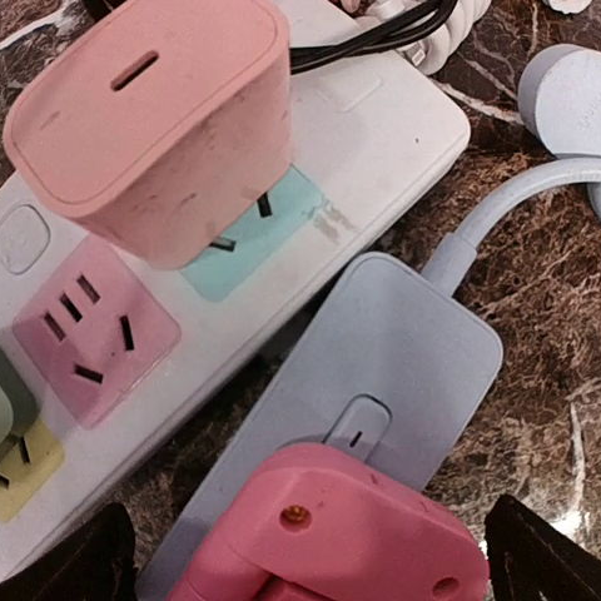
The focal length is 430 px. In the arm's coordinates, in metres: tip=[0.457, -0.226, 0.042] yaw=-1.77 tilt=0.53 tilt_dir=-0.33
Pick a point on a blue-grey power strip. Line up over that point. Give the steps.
Blue-grey power strip: at (395, 351)
Spot straight below the gripper: (312, 529)
Gap right in the image: about 0.018 m
Gap up in the image: about 0.043 m
Image right, in the arm's axes = (cos(yaw), sin(yaw)) = (cos(-1.77), sin(-1.77)) = (-0.198, -0.980)
Image up, in the arm's axes = (-sin(yaw), cos(yaw)) = (0.980, -0.198)
Move = gap right * image right + gap up * image up = 0.018 * (-0.198, -0.980) + 0.043 * (0.980, -0.198) = (0.039, -0.026) m
Goal = tip + move = (0.457, -0.226) + (0.039, -0.026) = (0.496, -0.252) m
Length of the move = sqrt(0.039^2 + (-0.026)^2) = 0.047 m
Lined up already (within 0.02 m)? 0.047 >= 0.02, so no
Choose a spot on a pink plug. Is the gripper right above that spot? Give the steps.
Pink plug: at (326, 520)
Spot straight below the gripper: (312, 529)
Gap right in the image: about 0.001 m
Gap up in the image: about 0.012 m
Image right, in the arm's axes = (cos(yaw), sin(yaw)) = (cos(-1.77), sin(-1.77)) = (-0.198, -0.980)
Image up, in the arm's axes = (-sin(yaw), cos(yaw)) = (0.980, -0.198)
Move = gap right * image right + gap up * image up = 0.001 * (-0.198, -0.980) + 0.012 * (0.980, -0.198) = (0.012, -0.003) m
Goal = tip + move = (0.457, -0.226) + (0.012, -0.003) = (0.469, -0.229) m
Length of the move = sqrt(0.012^2 + (-0.003)^2) = 0.012 m
Lined up (within 0.02 m)? 0.012 < 0.02, so yes
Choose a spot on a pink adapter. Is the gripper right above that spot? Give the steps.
Pink adapter: at (150, 119)
Spot straight below the gripper: (312, 529)
Gap right in the image: about -0.024 m
Gap up in the image: about 0.073 m
Image right, in the arm's axes = (cos(yaw), sin(yaw)) = (cos(-1.77), sin(-1.77)) = (-0.198, -0.980)
Image up, in the arm's axes = (-sin(yaw), cos(yaw)) = (0.980, -0.198)
Move = gap right * image right + gap up * image up = -0.024 * (-0.198, -0.980) + 0.073 * (0.980, -0.198) = (0.076, 0.009) m
Goal = tip + move = (0.457, -0.226) + (0.076, 0.009) = (0.533, -0.217) m
Length of the move = sqrt(0.076^2 + 0.009^2) = 0.077 m
Lined up (within 0.02 m)? 0.077 >= 0.02, so no
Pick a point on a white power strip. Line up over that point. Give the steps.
White power strip: at (344, 144)
Spot straight below the gripper: (312, 529)
Gap right in the image: about 0.007 m
Gap up in the image: about 0.089 m
Image right, in the arm's axes = (cos(yaw), sin(yaw)) = (cos(-1.77), sin(-1.77)) = (-0.198, -0.980)
Image up, in the arm's axes = (-sin(yaw), cos(yaw)) = (0.980, -0.198)
Move = gap right * image right + gap up * image up = 0.007 * (-0.198, -0.980) + 0.089 * (0.980, -0.198) = (0.086, -0.024) m
Goal = tip + move = (0.457, -0.226) + (0.086, -0.024) = (0.543, -0.250) m
Length of the move = sqrt(0.086^2 + (-0.024)^2) = 0.089 m
Lined up already (within 0.02 m)? 0.089 >= 0.02, so no
